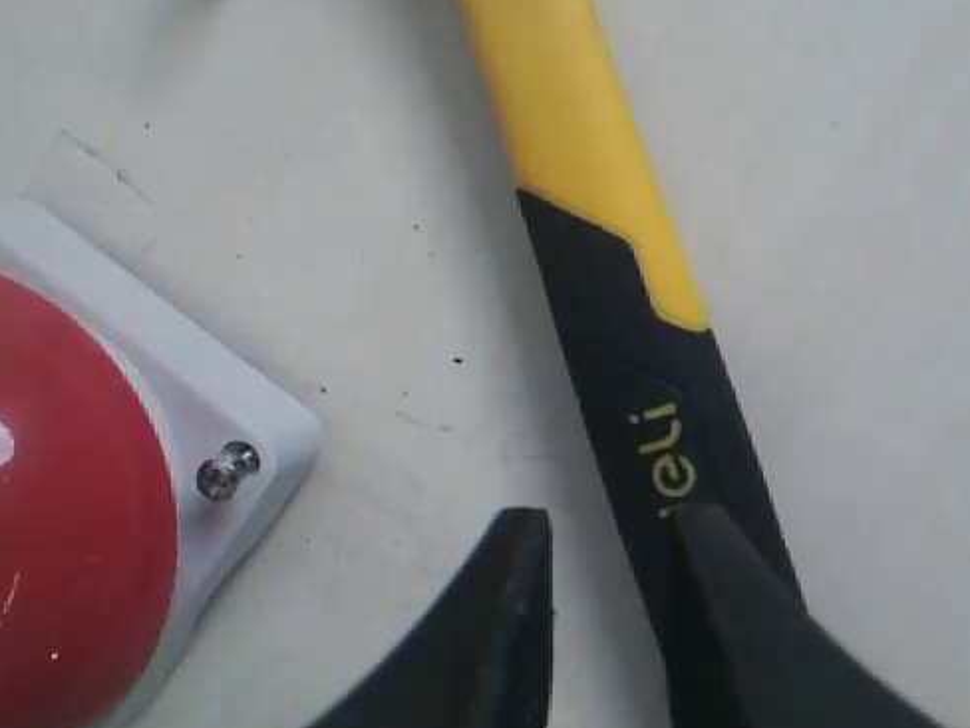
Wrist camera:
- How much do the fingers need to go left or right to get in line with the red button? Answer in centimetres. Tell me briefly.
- About 8.4 centimetres left.
